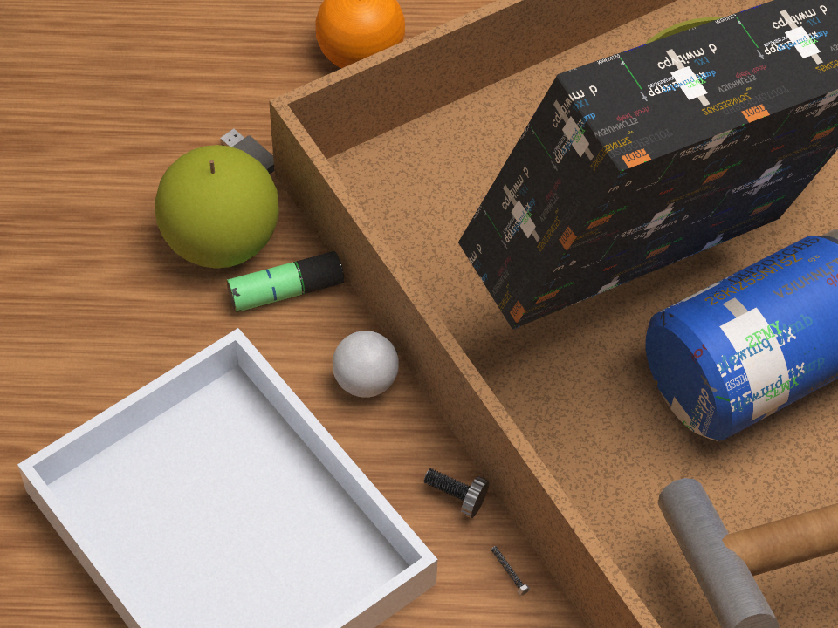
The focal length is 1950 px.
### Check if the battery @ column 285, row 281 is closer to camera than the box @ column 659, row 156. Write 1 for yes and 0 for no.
0

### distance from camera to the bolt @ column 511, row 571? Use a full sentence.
Along the camera's viewing axis, the bolt @ column 511, row 571 is 110.7 centimeters out.

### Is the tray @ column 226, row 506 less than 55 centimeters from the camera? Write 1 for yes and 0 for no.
0

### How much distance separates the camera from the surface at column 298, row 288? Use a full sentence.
The camera sees the surface at column 298, row 288 at a depth of 120.0 centimeters.

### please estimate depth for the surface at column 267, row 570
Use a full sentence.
From where the picture was taken, the surface at column 267, row 570 is about 110.7 centimeters away.

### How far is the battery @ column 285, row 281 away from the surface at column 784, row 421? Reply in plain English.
Straight-line distance, the battery @ column 285, row 281 to the surface at column 784, row 421: 31.4 centimeters.

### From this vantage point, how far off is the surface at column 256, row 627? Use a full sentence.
From where the picture was taken, the surface at column 256, row 627 is about 108.8 centimeters away.

